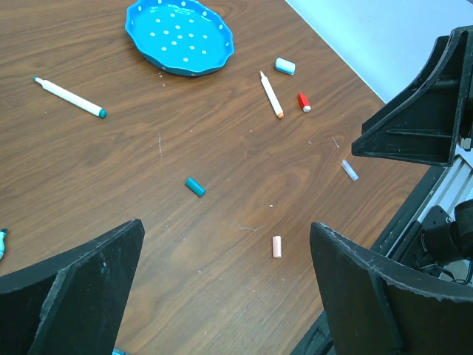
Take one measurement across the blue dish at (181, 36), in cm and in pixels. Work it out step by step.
Real size ≈ 18.6 cm
Edges: (131, 38), (232, 38)
Size in the image = 232 − 131 = 101 px
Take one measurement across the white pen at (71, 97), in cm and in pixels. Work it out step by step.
Real size ≈ 11.3 cm
Edges: (33, 78), (106, 115)
Size in the image = √((106 − 33)² + (115 − 78)²) = 82 px
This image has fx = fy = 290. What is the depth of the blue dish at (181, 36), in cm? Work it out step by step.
Depth = focal length × real size ÷ size in the image = 290 × 18.6 ÷ 101 = 53.4 cm
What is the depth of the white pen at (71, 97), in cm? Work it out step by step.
Depth = focal length × real size ÷ size in the image = 290 × 11.3 ÷ 82 = 40.0 cm
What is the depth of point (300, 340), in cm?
38.0
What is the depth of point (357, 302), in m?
0.09
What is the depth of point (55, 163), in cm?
37.0
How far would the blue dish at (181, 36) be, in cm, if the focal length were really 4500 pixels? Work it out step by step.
Depth = focal length × real size ÷ size in the image = 4500 × 18.6 ÷ 101 = 828.7 cm
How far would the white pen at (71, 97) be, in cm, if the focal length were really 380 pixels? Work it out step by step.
Depth = focal length × real size ÷ size in the image = 380 × 11.3 ÷ 82 = 52.4 cm
